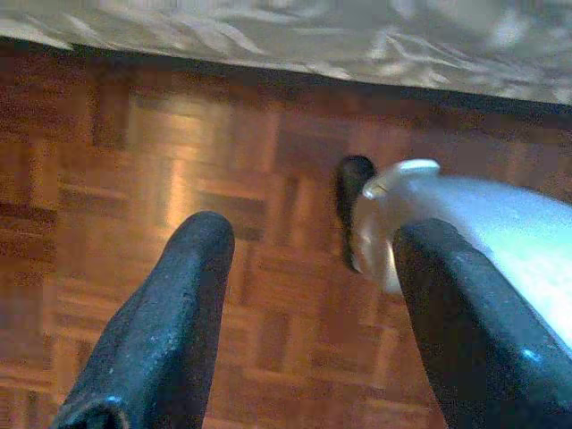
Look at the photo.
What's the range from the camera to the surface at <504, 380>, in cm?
5.7 centimeters

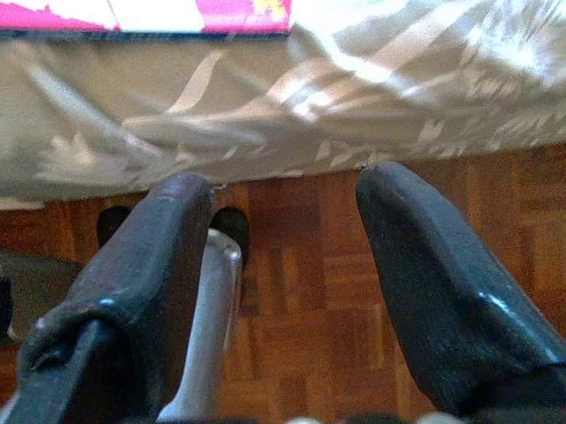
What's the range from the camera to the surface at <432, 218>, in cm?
6.7 centimeters

